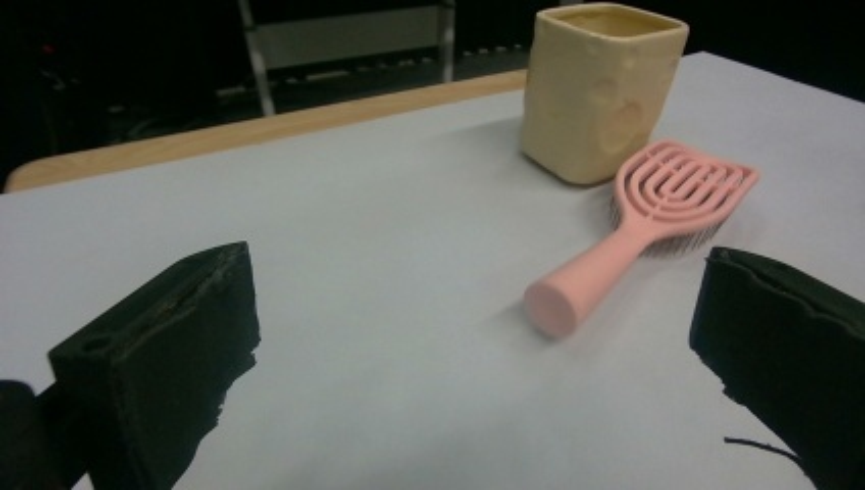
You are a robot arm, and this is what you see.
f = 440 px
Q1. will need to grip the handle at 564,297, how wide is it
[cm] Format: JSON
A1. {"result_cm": 2.5}

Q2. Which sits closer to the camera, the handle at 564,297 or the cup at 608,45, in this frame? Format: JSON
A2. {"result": "handle"}

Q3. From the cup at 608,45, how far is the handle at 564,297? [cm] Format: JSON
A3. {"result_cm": 16.8}

